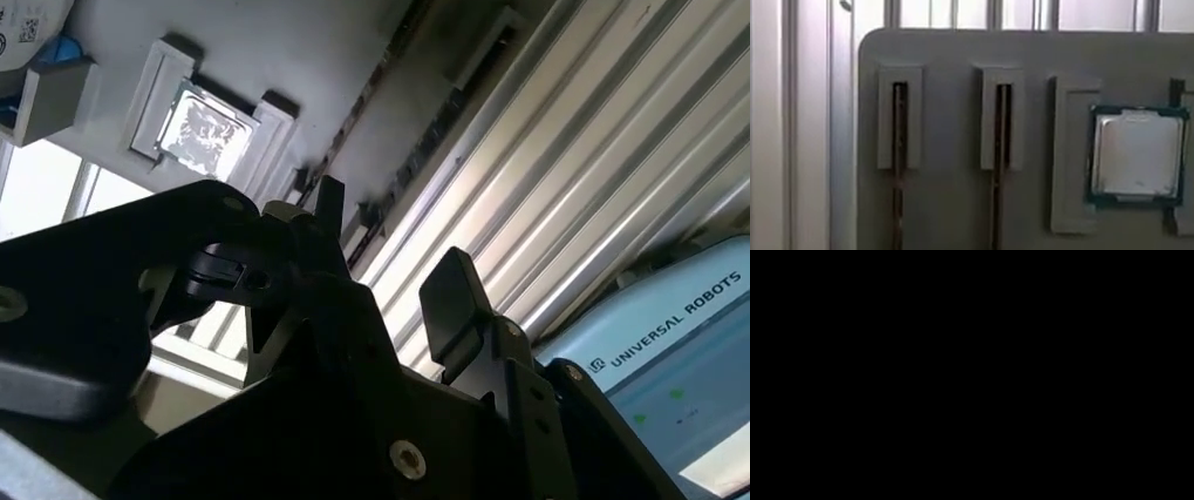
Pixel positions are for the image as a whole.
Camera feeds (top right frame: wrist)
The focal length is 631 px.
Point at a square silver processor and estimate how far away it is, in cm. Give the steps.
Location: (1137, 153)
Edges: (1135, 202), (1141, 107)
Size in pixels = sqrt((1141 - 1135)^2 + (202 - 107)^2) = 95 px
Actual size: about 3.6 cm
Distance = focal length * actual size / size in pixels = 631 * 3.6 / 95 = 23.9 cm
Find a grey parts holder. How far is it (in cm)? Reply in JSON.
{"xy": [949, 75], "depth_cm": 23.6}
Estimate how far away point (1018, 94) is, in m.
0.218
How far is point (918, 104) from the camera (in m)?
0.220
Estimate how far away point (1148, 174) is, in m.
0.231
